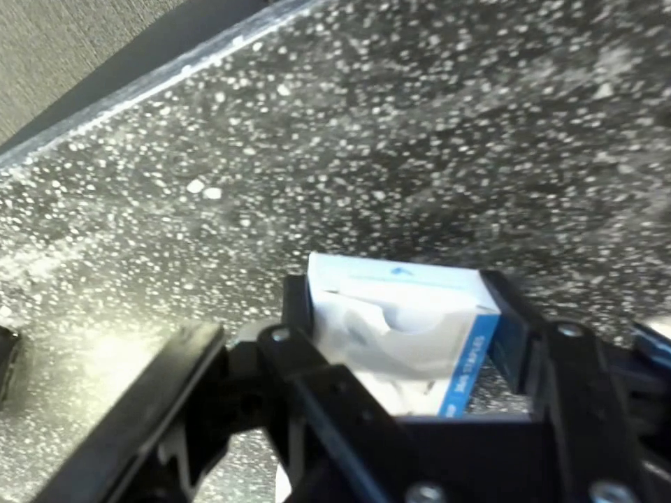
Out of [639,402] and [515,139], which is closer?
[639,402]

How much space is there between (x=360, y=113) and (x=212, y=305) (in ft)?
0.36

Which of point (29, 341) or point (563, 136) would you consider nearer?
point (563, 136)

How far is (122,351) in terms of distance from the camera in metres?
0.24

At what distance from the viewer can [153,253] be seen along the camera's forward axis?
0.21m

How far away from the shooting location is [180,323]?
0.23 metres

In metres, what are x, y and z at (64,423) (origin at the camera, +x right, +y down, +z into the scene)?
(-0.153, 0.097, 0.281)

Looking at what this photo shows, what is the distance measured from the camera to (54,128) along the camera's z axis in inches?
7.56

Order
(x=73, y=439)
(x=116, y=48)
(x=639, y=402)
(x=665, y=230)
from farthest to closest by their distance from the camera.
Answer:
(x=116, y=48) > (x=73, y=439) > (x=665, y=230) > (x=639, y=402)

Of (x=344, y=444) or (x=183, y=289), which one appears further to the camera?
(x=183, y=289)

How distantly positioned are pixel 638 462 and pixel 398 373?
8.3 centimetres

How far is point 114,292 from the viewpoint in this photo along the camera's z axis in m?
0.22

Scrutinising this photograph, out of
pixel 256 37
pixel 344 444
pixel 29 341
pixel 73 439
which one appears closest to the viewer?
pixel 344 444

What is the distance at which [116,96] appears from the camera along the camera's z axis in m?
0.18

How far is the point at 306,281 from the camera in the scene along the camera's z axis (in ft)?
0.50

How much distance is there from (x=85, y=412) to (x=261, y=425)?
201 mm

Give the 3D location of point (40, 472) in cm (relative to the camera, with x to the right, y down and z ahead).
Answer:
(-18.6, 14.0, 31.4)

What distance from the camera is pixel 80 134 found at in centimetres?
18.1

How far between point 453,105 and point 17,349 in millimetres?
229

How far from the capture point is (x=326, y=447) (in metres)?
0.09

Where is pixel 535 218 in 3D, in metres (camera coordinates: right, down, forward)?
(0.075, -0.013, 0.198)

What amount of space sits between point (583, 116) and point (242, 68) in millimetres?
114

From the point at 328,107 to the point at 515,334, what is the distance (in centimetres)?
9.4
